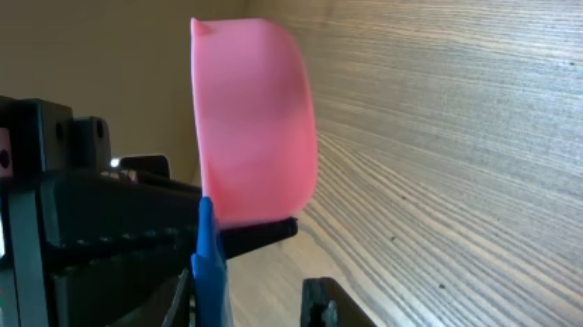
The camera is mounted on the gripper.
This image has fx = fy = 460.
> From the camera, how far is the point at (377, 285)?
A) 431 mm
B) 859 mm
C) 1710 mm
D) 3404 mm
A
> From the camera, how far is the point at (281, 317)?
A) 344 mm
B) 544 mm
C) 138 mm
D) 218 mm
B
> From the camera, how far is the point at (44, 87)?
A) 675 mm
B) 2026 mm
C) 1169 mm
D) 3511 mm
A
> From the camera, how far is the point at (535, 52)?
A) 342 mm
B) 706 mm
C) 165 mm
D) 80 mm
A
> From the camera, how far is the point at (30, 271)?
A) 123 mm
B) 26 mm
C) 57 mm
A
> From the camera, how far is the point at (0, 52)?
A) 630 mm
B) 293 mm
A
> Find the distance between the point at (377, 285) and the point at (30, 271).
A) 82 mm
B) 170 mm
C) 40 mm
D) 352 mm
D
